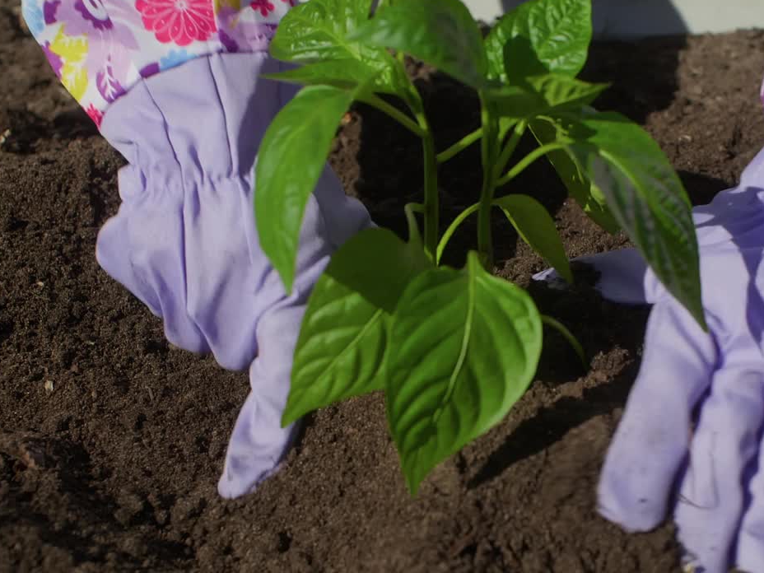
is the green leaf @ x=456, y=362 thinner than 0.1 metres across Yes
Please report the distance between the lens and the plant stem @ x=487, y=183. Reply in plain English. Maybe 0.626 metres.
Along the viewing direction, how far away is the green leaf @ x=456, y=362? Reply in plain English. Roughly 0.565 metres from the viewpoint.
